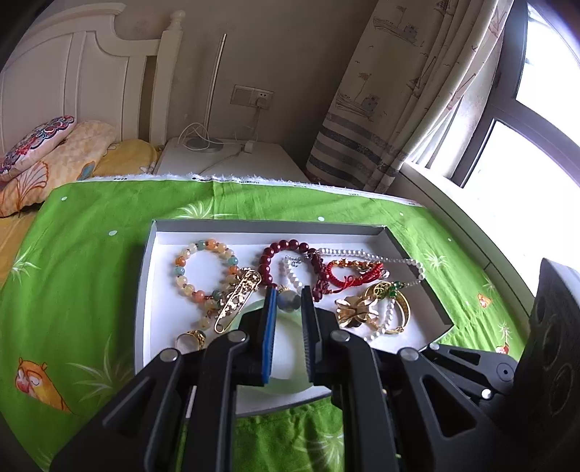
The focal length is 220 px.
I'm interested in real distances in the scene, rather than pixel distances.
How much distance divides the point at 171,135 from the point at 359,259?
89.5cm

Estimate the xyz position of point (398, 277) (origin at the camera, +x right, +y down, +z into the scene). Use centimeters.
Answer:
(14.1, 5.0, 26.0)

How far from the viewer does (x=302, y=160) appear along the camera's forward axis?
1.092 metres

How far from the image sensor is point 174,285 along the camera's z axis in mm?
172

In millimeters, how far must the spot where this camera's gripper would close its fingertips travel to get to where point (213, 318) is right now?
70

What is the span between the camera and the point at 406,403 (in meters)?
0.048

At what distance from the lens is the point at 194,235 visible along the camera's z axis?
0.207 m

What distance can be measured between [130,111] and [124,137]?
0.116 m

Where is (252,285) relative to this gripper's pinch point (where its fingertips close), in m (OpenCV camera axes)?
(-0.031, 0.005, 0.058)

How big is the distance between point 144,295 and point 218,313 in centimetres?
5.9

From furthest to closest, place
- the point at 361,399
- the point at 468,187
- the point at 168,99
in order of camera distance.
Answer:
the point at 468,187
the point at 168,99
the point at 361,399

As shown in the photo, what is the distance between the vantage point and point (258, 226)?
22.9 centimetres

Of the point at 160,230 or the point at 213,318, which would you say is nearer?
the point at 213,318

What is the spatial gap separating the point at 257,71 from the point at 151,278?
90.6cm

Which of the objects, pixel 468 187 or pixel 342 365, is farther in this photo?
pixel 468 187

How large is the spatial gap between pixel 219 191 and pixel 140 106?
29.56 inches

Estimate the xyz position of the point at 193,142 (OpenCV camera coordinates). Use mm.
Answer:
(-368, -369, 745)

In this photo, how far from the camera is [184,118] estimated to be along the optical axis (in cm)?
75.0

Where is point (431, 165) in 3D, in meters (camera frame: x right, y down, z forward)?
(0.539, -0.278, 0.684)

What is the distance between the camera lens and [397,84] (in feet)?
1.819

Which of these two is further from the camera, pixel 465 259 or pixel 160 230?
pixel 465 259

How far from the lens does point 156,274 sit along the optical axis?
0.564ft

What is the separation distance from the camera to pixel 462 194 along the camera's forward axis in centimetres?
61.7

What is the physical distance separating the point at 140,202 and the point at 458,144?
101.4cm

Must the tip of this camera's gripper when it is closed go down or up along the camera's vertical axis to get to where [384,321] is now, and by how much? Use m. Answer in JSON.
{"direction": "down", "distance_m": 0.049}

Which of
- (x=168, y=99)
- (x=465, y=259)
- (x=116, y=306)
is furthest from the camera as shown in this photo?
(x=168, y=99)

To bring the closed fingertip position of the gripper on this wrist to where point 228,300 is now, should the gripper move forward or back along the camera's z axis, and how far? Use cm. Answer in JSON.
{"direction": "forward", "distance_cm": 3.4}
